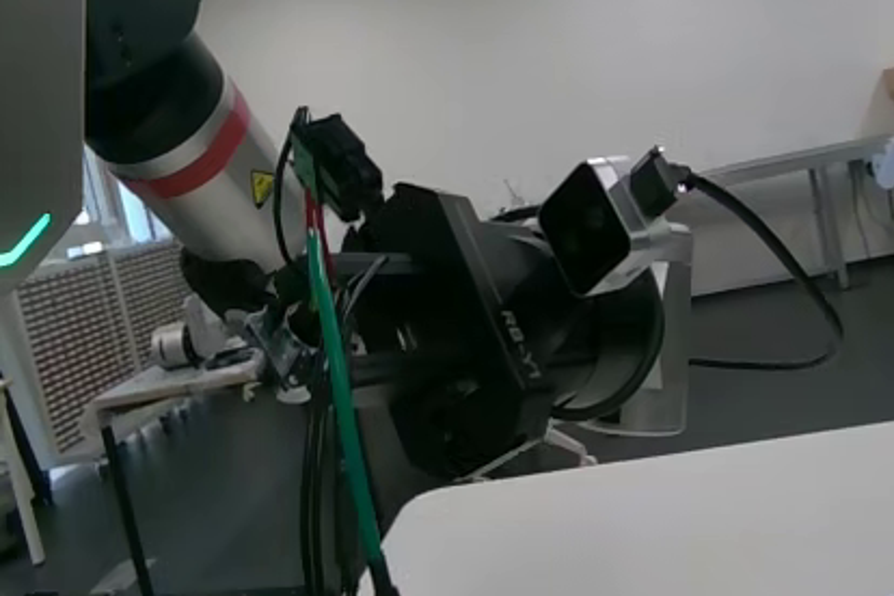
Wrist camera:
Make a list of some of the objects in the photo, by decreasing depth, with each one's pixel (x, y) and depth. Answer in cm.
1. grey table: [817, 165]; 460.7 cm
2. white radiator: [89, 322]; 413.4 cm

